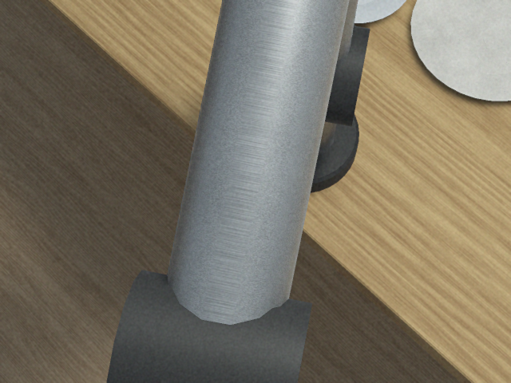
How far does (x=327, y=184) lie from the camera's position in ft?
4.129

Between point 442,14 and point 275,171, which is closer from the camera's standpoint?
point 275,171

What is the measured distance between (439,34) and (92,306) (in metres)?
0.842

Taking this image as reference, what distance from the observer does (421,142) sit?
130.0cm

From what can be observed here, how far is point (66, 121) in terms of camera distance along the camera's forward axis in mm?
2012

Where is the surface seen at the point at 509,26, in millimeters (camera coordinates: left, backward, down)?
(-338, -1368, -219)

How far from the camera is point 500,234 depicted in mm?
1248

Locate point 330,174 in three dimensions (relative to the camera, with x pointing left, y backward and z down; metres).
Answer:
(-0.091, -1.243, -0.021)

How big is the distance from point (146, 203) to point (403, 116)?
2.458 ft

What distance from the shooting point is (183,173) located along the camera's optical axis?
196.7 centimetres

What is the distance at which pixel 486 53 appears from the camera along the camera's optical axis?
1.351m

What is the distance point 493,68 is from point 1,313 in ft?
3.270

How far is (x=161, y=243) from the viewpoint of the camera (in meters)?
1.907

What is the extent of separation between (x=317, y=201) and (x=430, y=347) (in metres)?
0.223

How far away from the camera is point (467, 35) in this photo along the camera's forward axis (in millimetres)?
1362

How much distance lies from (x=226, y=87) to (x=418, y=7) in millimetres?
767

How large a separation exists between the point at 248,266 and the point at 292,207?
0.160 ft

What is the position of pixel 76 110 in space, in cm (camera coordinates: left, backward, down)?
(35.3, -202.2, -15.9)

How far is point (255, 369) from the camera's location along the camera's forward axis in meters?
0.640
